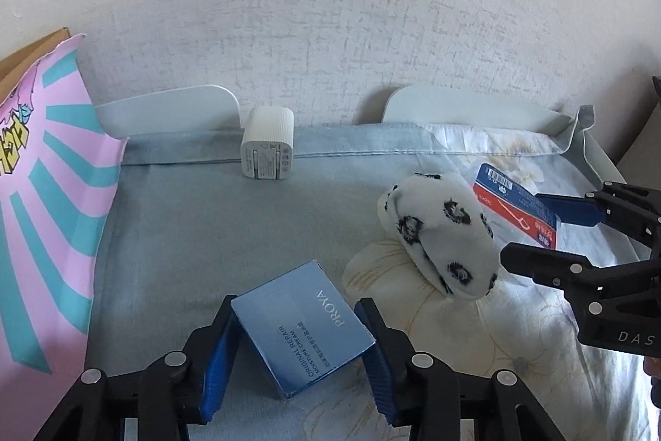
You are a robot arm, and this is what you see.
Q: Sweeping across the image from its left edge, which of the white charger plug or the white spotted sock @ x=439, y=244 would the gripper draw level with first?
A: the white charger plug
Q: Is a leftward move in the image the correct choice for getting from the white charger plug to the white spotted sock @ x=439, y=244?
A: no
